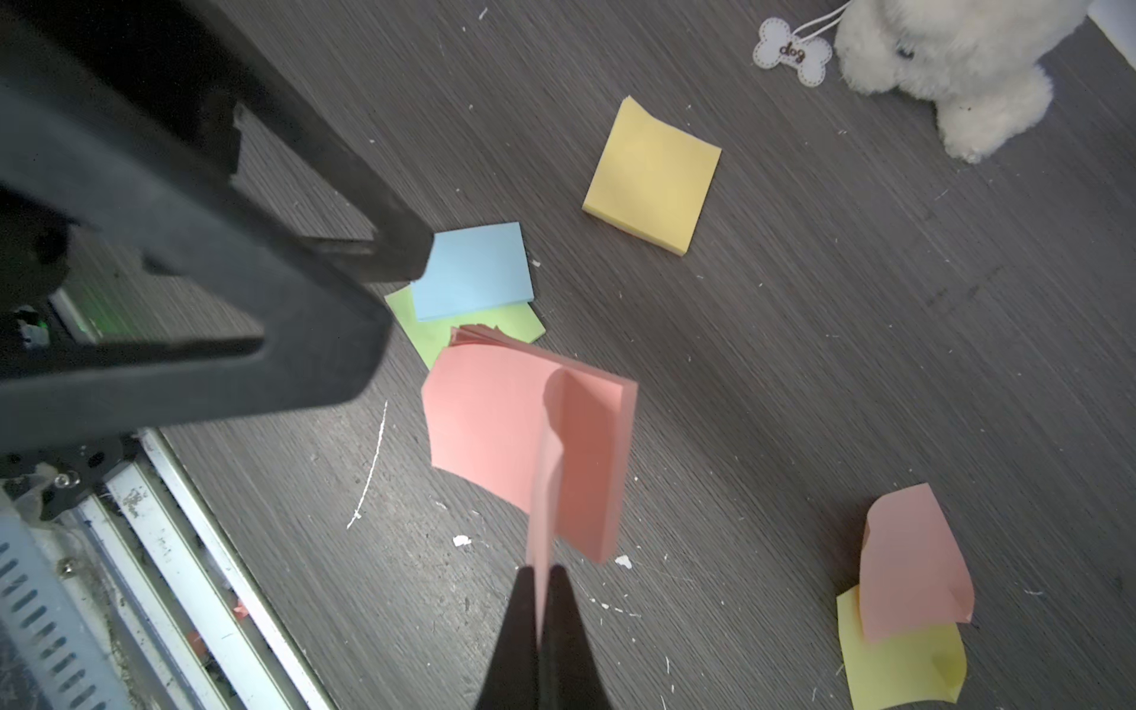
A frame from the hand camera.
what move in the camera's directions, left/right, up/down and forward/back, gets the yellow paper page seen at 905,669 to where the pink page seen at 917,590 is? Right: 2 mm, up: 49 mm, back: 6 mm
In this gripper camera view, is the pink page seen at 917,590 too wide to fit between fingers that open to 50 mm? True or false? True
